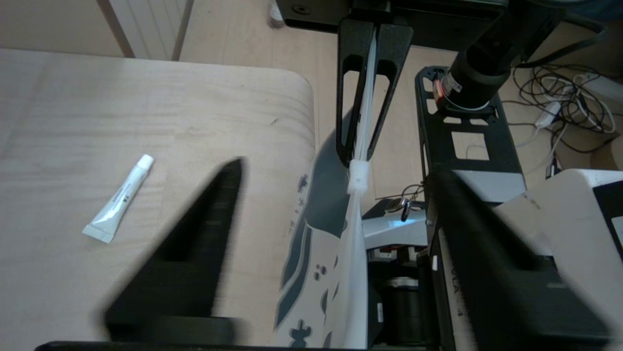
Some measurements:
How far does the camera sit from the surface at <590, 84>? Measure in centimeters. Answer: 149.8 cm.
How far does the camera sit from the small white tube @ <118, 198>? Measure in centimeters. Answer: 24.3 cm.
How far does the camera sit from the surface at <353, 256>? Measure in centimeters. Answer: 11.6 cm.
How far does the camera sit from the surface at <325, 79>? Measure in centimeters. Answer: 136.3 cm.
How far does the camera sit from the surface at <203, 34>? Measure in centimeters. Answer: 140.2 cm.
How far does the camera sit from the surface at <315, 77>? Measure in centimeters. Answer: 136.1 cm.
